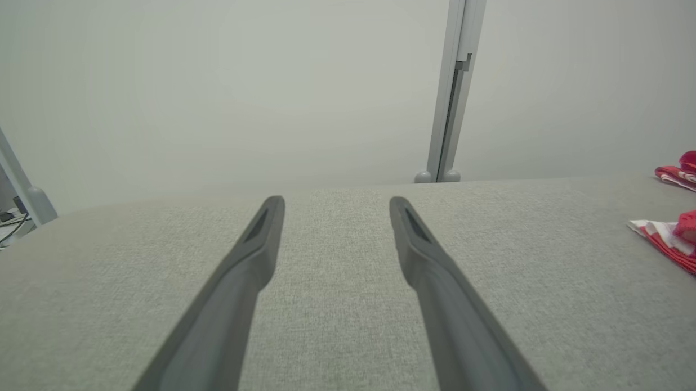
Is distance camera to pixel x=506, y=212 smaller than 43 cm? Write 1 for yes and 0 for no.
1

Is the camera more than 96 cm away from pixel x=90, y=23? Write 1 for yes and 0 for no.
0

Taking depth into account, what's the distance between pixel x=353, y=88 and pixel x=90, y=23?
I get 51.3 cm.

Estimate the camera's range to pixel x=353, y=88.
57.0 cm, roughly.

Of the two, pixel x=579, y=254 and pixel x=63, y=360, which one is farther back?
Pixel x=579, y=254 is deeper.

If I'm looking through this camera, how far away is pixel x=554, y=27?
Somewhere near 52.7 cm.

